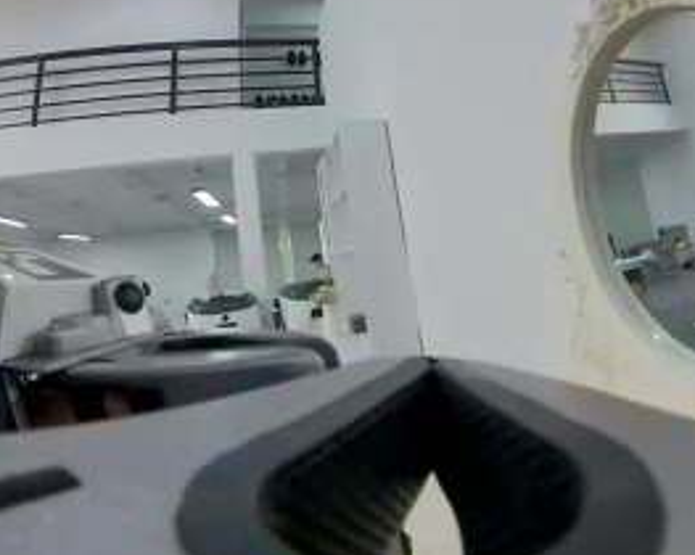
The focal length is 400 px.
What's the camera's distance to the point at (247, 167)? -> 3.67 metres or so.
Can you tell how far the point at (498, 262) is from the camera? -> Estimated at 1.06 metres.
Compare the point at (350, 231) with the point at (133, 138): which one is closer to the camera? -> That would be the point at (350, 231).
